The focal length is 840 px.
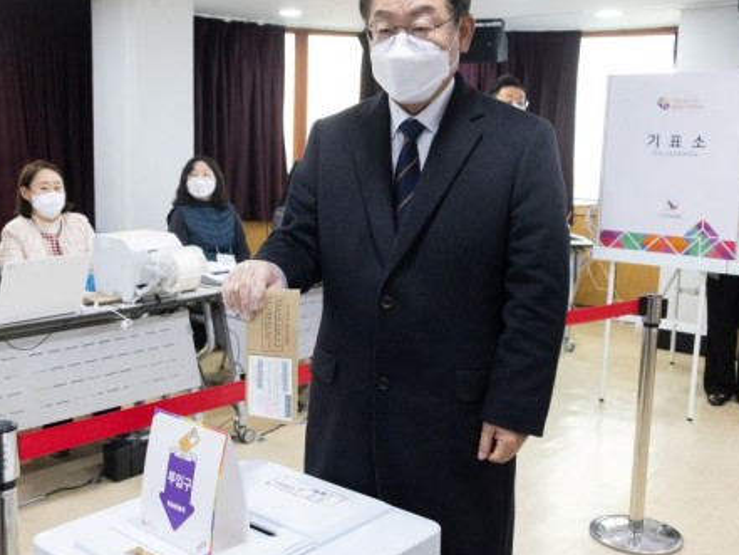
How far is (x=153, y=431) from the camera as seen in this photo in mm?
1159

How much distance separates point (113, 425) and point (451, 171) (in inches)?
34.1

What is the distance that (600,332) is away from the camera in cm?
663

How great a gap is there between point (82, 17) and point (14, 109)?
2.89 ft

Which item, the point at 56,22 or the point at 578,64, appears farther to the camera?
the point at 578,64

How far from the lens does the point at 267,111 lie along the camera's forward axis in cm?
748

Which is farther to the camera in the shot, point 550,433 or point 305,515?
point 550,433

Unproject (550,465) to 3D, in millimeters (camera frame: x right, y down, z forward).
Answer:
(787, 821, 3735)

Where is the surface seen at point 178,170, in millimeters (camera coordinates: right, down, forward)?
(-1417, -794, 6151)

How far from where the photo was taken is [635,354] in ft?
19.3

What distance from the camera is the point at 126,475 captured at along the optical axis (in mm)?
3398

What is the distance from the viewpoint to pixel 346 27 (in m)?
7.63

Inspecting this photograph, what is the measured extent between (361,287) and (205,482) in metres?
0.48

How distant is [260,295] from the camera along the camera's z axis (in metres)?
1.31

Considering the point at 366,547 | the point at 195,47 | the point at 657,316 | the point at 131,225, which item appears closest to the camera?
the point at 366,547

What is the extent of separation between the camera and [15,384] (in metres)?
3.03

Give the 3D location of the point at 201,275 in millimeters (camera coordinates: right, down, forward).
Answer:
(-741, -8, 3676)

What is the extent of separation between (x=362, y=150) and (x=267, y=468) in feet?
1.83

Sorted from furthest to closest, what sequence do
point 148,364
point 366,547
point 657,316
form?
point 148,364, point 657,316, point 366,547

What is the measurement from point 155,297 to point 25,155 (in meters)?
3.02

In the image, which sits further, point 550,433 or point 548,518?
point 550,433

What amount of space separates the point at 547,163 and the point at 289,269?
0.47m

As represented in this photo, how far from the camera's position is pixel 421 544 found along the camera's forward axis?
1118 mm
